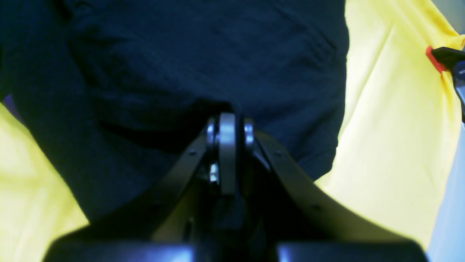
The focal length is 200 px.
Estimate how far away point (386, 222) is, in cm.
24.5
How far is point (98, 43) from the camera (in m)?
0.142
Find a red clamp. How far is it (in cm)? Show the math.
Pixel: (432, 58)
Edges: (427, 47), (442, 71)
Span in the image = √((442 - 427)² + (71 - 47)²) = 28 px
Real span ≈ 5.3 cm
Depth = focal length · real span / span in the image = 200 · 5.3 / 28 = 37.9 cm
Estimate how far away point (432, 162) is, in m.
0.304
